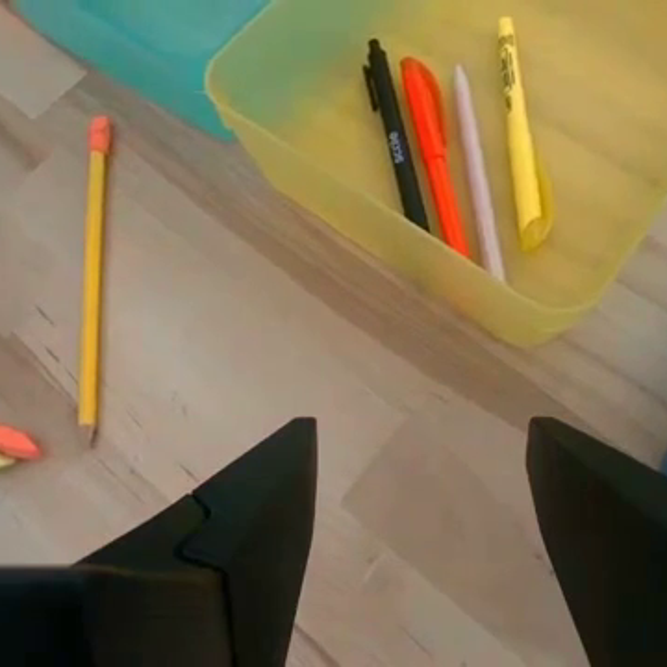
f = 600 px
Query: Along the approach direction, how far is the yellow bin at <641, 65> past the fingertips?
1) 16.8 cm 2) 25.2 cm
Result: 2
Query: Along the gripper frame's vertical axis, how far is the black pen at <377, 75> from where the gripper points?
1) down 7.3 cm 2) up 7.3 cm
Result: 2
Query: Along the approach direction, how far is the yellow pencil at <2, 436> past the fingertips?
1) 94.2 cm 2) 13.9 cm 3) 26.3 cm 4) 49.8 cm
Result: 2
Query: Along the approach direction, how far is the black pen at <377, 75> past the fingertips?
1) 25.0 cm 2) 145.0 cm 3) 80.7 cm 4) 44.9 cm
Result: 1
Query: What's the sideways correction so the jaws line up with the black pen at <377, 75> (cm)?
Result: left 1.2 cm
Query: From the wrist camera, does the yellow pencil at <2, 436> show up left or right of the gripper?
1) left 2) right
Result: 1
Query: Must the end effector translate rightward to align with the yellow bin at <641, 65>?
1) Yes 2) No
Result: 1
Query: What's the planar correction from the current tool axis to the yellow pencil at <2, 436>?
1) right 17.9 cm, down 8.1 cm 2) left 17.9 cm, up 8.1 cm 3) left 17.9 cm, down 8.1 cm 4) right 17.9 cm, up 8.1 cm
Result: 3
